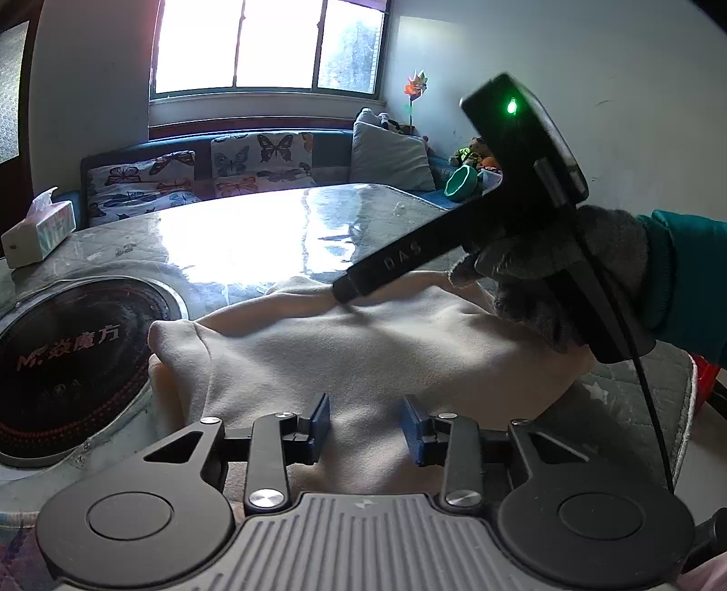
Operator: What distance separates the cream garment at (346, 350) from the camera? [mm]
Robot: 199
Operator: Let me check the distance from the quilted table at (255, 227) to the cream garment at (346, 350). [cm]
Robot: 30.2
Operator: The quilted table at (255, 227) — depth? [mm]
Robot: 428
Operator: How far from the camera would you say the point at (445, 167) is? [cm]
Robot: 219.9
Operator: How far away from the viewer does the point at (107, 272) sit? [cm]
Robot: 30.2
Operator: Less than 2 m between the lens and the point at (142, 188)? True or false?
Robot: true
